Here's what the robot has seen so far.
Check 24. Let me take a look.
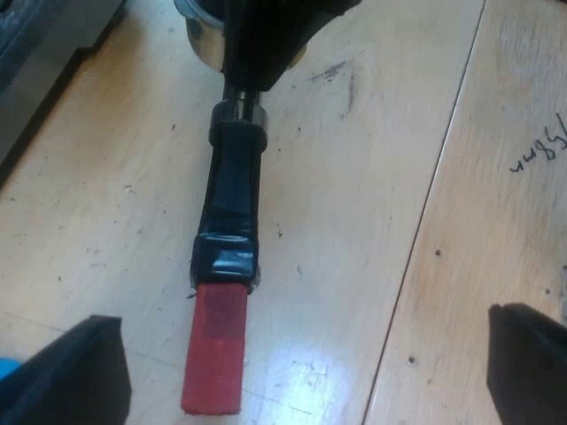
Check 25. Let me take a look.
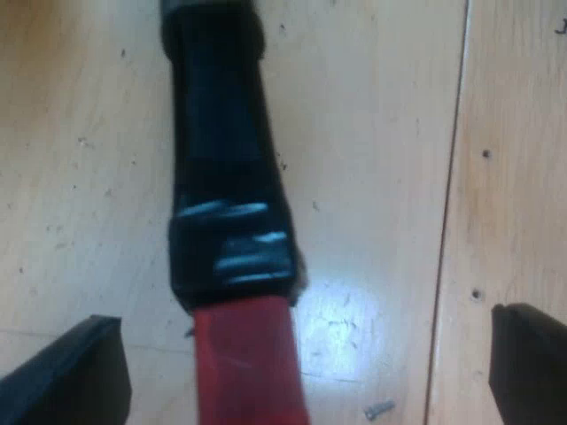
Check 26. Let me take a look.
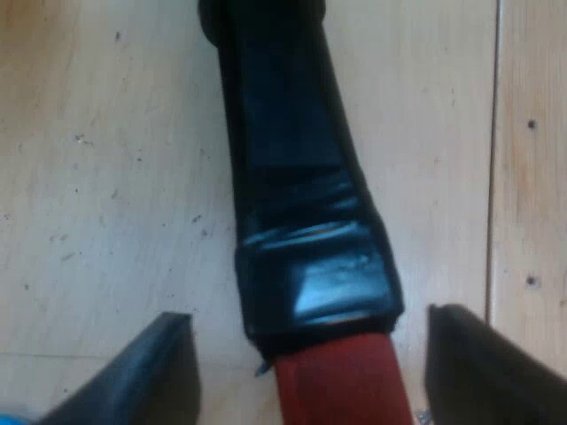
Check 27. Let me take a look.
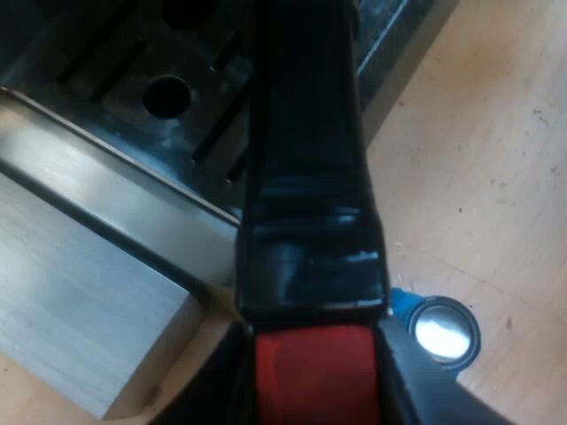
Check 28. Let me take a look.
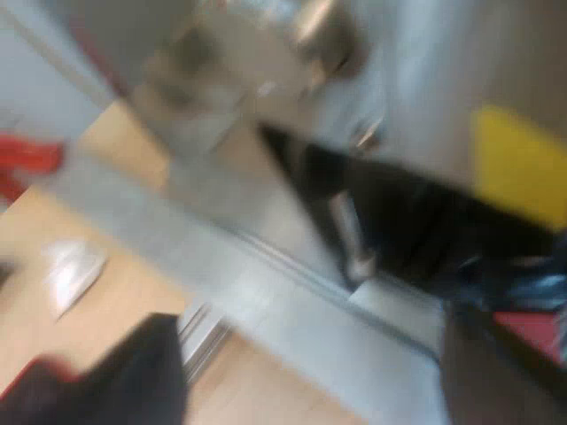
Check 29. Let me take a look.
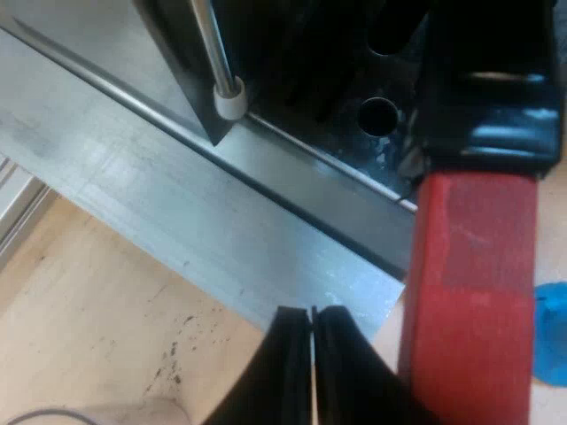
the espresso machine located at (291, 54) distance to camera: 256 mm
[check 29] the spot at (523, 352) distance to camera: 96 mm
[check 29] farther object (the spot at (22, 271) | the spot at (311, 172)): the spot at (22, 271)
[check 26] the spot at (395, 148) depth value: 238 mm
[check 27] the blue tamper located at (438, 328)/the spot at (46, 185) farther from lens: the spot at (46, 185)
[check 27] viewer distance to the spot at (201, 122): 207 mm
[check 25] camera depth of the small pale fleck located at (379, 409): 233 mm
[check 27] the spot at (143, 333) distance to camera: 187 mm
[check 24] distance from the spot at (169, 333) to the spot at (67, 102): 177 mm
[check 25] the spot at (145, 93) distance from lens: 278 mm
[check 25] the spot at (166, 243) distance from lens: 255 mm
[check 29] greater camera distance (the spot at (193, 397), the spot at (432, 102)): the spot at (193, 397)
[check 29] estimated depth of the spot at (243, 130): 251 mm
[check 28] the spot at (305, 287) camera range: 346 mm
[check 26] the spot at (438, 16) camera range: 253 mm
